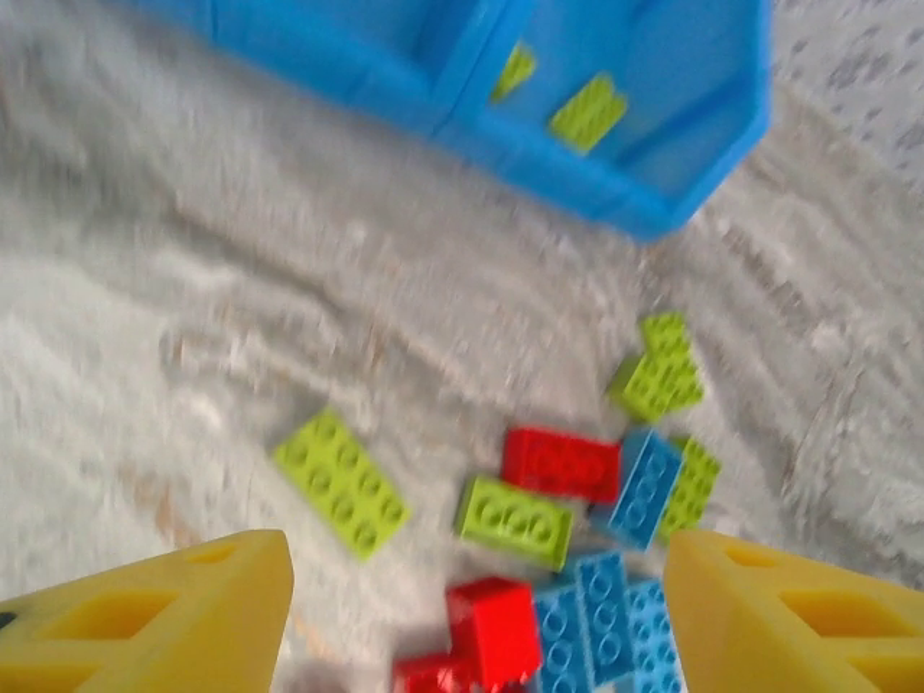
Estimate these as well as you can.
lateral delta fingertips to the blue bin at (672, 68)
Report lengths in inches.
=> Should be 5.0 inches to the right.
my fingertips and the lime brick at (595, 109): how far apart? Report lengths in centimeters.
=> The gap is 35.7 centimeters.
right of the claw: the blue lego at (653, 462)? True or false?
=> True.
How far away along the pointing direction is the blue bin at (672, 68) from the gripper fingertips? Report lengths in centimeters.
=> The blue bin at (672, 68): 34.2 centimeters.
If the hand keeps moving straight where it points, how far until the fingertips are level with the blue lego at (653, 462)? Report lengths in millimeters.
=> 207 millimeters from the fingertips.
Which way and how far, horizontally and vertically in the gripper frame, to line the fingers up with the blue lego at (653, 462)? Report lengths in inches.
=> The alignment correction needed for the blue lego at (653, 462) in the gripper's own frame is 4.2 inches to the right and 5.3 inches down.
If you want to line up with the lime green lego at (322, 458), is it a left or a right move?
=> Left.
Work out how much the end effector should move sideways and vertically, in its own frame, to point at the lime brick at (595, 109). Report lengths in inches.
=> In the gripper's own frame, pointing the fingers straight at the lime brick at (595, 109) calls for a shift of 3.1 inches to the right and 2.1 inches up.
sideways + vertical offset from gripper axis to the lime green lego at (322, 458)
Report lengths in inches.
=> It's 2.7 inches to the left and 3.1 inches down in the gripper's frame.
